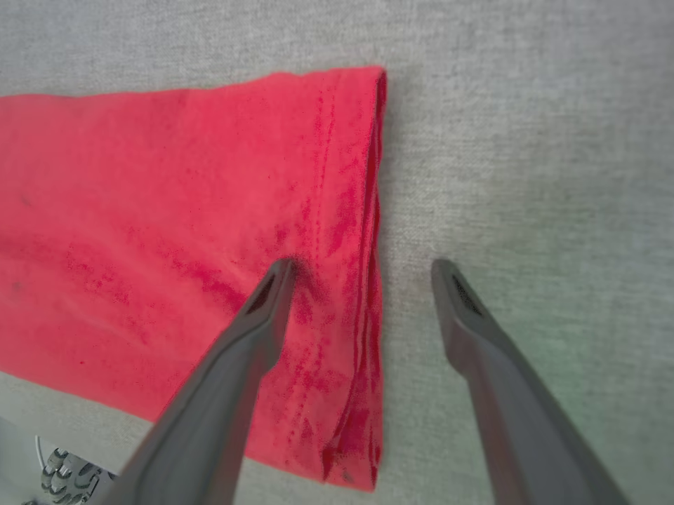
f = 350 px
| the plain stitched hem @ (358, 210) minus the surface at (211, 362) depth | 3.0 centimeters |
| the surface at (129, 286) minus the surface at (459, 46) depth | 5.3 centimeters |
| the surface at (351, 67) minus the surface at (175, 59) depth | -3.3 centimeters |
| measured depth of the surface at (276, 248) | 11.7 centimeters |
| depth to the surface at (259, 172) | 11.6 centimeters |
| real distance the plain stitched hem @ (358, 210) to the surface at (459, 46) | 5.6 centimeters |
